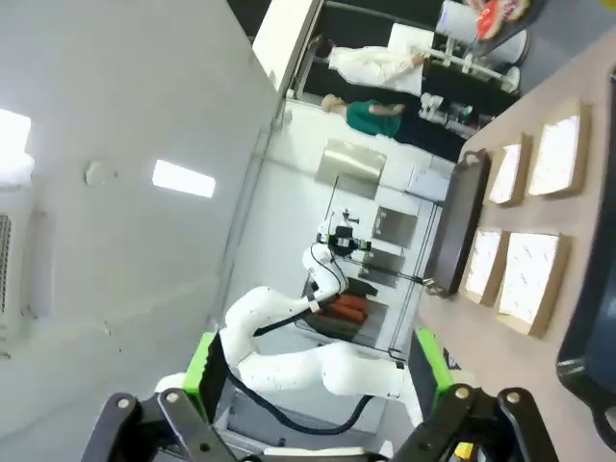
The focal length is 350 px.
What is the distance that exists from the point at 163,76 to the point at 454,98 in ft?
7.027

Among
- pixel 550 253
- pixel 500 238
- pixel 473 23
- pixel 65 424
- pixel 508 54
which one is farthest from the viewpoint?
pixel 508 54

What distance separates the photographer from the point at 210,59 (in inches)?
103.73

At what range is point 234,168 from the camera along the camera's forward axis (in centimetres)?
385.1

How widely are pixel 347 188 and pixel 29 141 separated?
12.055 feet

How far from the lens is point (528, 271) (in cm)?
46.3

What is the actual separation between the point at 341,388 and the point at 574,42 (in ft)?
8.317

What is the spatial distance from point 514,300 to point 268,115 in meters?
4.332

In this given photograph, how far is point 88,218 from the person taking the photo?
1852 mm

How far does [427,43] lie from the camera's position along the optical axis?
128.86 inches

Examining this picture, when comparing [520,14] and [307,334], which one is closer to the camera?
[520,14]

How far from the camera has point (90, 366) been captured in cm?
208.3

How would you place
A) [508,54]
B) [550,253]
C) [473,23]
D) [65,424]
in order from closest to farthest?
1. [550,253]
2. [65,424]
3. [473,23]
4. [508,54]

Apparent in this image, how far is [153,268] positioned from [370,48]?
96.00 inches

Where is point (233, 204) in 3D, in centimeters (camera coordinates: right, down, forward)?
(-90.7, -40.3, 410.6)

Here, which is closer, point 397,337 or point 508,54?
point 508,54

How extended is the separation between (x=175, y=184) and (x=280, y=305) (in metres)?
2.110

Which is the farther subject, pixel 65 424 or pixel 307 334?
pixel 307 334

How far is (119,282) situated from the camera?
91.25 inches

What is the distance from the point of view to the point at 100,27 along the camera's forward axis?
1425 millimetres

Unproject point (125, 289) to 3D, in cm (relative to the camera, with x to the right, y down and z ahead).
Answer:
(-140.7, 39.2, 240.4)

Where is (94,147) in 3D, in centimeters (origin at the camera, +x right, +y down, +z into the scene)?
(-127.4, -53.8, 175.5)

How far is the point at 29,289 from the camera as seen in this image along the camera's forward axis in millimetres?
1500
